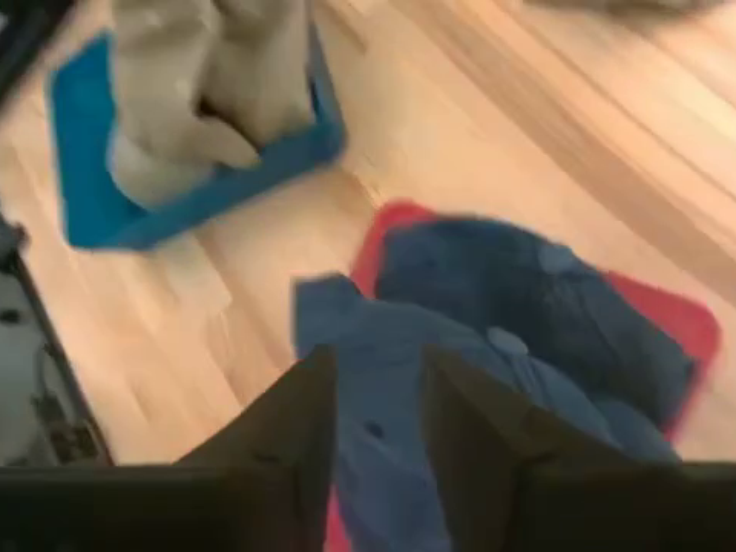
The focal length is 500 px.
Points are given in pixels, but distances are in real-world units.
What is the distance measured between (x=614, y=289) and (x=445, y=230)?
8.9 centimetres

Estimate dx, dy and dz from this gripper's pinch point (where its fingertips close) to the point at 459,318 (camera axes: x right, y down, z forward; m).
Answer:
(0.046, 0.004, 0.165)

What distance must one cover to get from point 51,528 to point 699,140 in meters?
0.370

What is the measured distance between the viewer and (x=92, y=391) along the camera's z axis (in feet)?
1.527

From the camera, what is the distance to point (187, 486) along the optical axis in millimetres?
33

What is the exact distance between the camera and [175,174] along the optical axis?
348 mm

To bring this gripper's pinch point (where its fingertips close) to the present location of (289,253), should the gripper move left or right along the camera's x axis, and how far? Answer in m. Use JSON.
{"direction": "left", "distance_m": 0.068}

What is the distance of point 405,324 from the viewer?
0.755 feet

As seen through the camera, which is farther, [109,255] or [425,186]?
[109,255]

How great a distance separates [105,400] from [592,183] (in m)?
0.454

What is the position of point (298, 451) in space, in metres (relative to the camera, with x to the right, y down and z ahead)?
(-0.009, 0.021, 0.060)

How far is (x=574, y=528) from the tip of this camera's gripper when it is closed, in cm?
6.0

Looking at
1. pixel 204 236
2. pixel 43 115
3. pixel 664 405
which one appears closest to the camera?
pixel 664 405

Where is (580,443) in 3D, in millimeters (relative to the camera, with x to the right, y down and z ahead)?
(27, 22, 66)

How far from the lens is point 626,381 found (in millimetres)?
240

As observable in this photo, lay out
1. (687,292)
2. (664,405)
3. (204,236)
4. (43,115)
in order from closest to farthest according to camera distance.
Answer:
(664,405)
(687,292)
(204,236)
(43,115)

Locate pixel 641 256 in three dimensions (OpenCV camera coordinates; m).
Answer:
(0.167, -0.012, 0.315)

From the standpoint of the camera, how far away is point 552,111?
1.131 ft

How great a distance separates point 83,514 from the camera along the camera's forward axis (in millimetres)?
34

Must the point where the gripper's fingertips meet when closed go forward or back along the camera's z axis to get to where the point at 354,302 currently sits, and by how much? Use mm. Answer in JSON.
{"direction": "forward", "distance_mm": 141}

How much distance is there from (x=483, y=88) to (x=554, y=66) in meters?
0.047

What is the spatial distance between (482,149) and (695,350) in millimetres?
187

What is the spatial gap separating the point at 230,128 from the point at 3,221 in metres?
0.409

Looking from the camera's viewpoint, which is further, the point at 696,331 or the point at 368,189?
the point at 368,189

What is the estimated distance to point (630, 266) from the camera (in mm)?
316

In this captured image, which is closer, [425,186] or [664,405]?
[664,405]

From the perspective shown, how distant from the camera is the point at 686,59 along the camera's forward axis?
32.0cm
